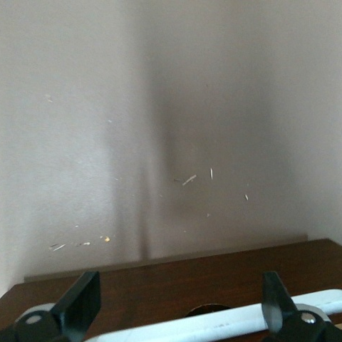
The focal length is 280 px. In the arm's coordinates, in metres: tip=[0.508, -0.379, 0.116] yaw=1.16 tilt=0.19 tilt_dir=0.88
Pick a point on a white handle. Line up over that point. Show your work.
White handle: pixel (239, 321)
Where the gripper would land: (166, 218)
Gap right in the image ≈ 0.029 m
Gap up in the image ≈ -0.019 m
Image right, in the arm's axes = (cos(yaw), sin(yaw)) = (cos(1.16), sin(1.16)) = (0.399, 0.917)
Image up, in the arm's axes = (-sin(yaw), cos(yaw)) = (-0.917, 0.399)
Move = gap right × image right + gap up × image up = 0.029 × (0.399, 0.917) + (-0.019) × (-0.917, 0.399) = (0.029, 0.019) m
Goal = tip + move = (0.508, -0.379) + (0.029, 0.019) = (0.537, -0.360) m
Distance to move = √(0.029² + 0.019²) = 0.035 m
Lined up before the move (within 0.02 m)? 0.035 ≥ 0.02, so no
